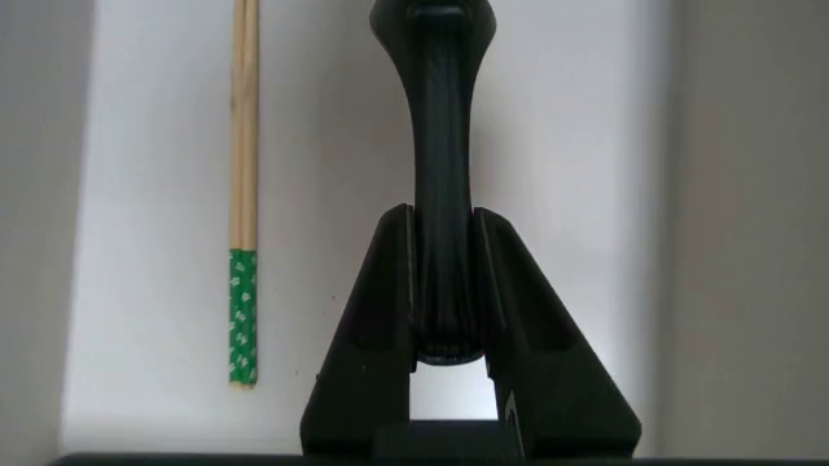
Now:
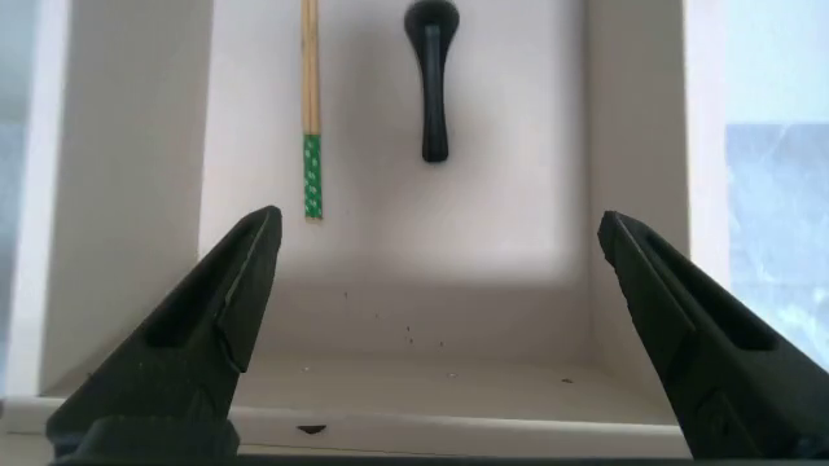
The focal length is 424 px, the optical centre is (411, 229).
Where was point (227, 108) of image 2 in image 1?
[110, 197]
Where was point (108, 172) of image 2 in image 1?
out of view
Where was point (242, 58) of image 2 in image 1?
[136, 120]
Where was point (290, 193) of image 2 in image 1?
[208, 338]
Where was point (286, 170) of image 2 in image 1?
[203, 300]
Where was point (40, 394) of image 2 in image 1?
out of view
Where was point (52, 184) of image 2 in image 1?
out of view
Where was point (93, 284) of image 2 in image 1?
out of view
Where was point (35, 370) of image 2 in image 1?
out of view
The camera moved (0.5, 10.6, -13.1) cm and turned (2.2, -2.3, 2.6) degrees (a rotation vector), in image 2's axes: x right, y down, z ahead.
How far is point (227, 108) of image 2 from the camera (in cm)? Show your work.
In image 1: (110, 197)
Lens distortion: small
With the camera's turn undone = (110, 197) rotated by (-2.2, 2.3, -2.6) degrees = (135, 227)
Disparity in y = 227 - 108 = 119 px
Pixels from centre = 227 - 229 = -2 px
Depth = (focal length * move down - pixels from centre * move ahead) / disparity = (424 * 10.6 - (-2) * (-13.1)) / 119 = (4494.4 - 26.2) / 119 = 4468.2 / 119 = 37.5 cm
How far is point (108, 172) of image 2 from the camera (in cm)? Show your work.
In image 1: out of view, so can't triangulate
Estimated depth ≈ 26.8 cm
